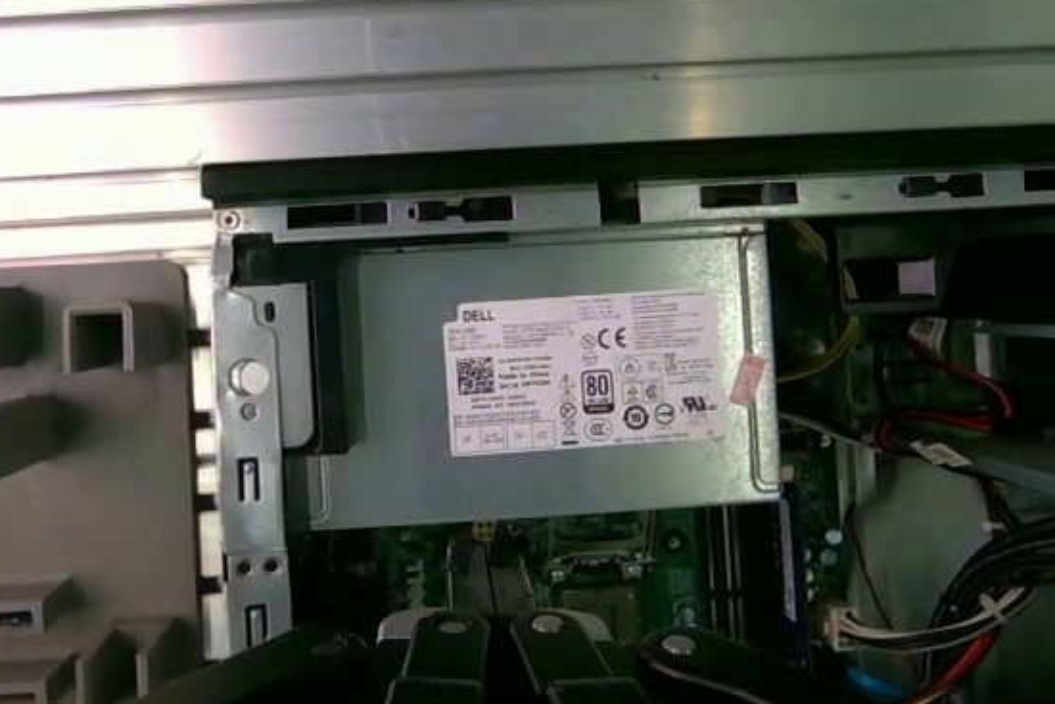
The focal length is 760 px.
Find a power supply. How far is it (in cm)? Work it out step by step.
Location: (538, 382)
Endpoints: (528, 235), (545, 515)
Apparent span = √((545 - 528)² + (515 - 235)²) = 281 px
Real span ≈ 7.9 cm
Depth = focal length × real span / apparent span = 760 × 7.9 / 281 = 21.4 cm
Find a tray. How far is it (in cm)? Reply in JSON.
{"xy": [2, 459], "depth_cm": 31.7}
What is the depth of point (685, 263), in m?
0.21
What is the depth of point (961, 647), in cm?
30.9
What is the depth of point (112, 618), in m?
0.36
